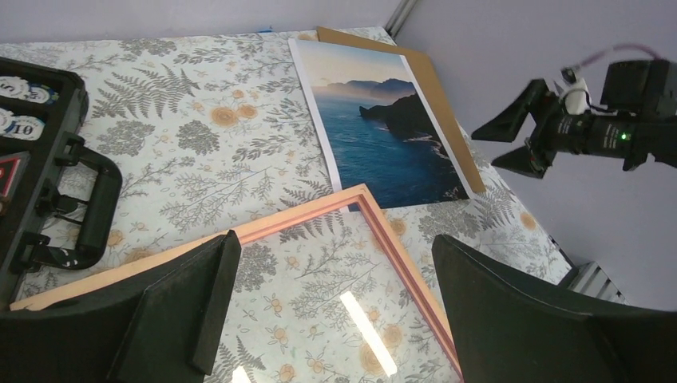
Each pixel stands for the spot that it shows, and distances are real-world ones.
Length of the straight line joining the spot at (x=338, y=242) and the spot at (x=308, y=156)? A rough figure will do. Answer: Around 15 centimetres.
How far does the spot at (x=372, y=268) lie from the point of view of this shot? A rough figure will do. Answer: Around 51 centimetres.
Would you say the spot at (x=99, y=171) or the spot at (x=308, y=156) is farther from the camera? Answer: The spot at (x=308, y=156).
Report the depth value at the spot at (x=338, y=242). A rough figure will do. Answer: Around 51 centimetres.
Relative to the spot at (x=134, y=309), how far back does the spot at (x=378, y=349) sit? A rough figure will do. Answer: Around 37 centimetres.
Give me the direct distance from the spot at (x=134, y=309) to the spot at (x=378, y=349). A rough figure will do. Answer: Around 43 centimetres.
